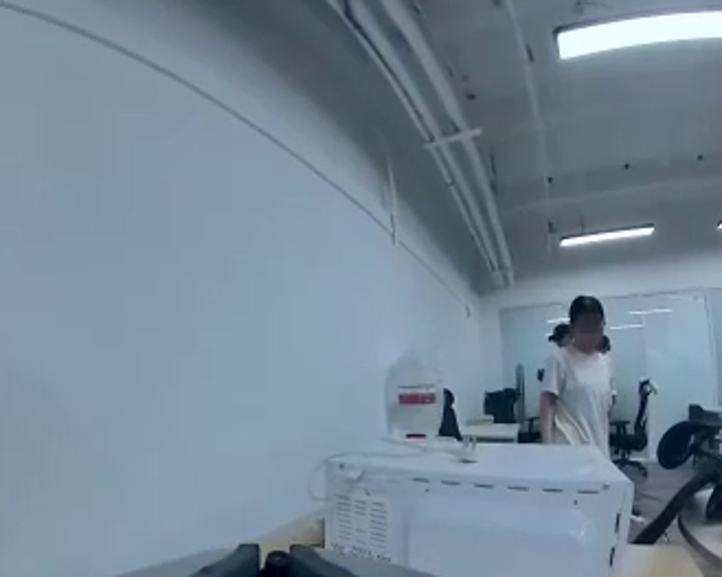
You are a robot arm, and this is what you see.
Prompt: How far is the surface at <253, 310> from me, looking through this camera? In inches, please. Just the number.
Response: 41.1

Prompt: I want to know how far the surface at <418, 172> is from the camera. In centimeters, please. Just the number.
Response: 341.9

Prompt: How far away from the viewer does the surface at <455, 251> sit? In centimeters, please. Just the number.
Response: 440.0

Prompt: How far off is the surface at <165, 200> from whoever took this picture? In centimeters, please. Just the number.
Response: 82.9

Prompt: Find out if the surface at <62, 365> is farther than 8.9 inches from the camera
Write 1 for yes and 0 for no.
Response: 1

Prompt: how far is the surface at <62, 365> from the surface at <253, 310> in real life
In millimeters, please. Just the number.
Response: 615

